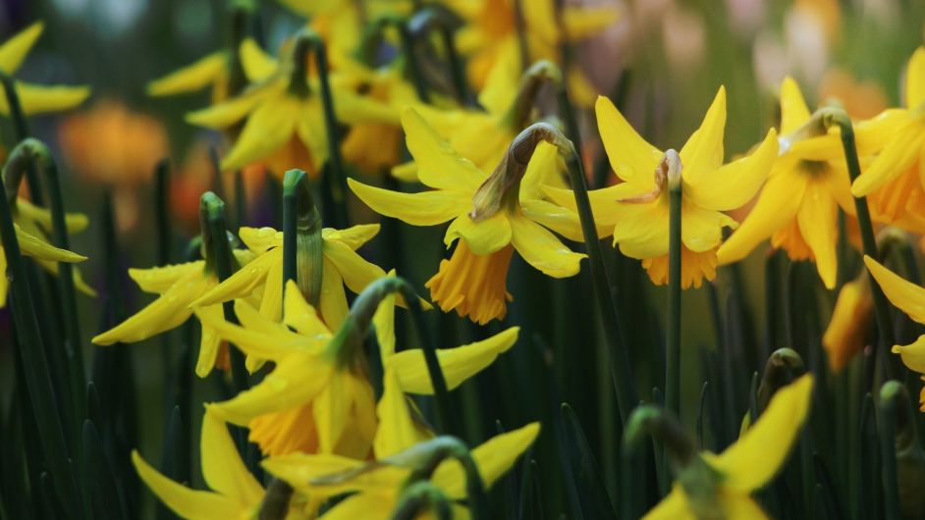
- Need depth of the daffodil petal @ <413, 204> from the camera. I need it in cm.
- Around 50.6cm.
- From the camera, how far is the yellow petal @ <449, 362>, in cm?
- Around 45.0cm.
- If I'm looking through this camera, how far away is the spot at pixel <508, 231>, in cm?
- Around 49.9cm.
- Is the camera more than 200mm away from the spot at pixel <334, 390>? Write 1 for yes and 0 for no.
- 1
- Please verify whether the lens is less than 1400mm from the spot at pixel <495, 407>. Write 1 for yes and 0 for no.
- 1
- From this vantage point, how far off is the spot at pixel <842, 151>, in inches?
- Around 21.5in.
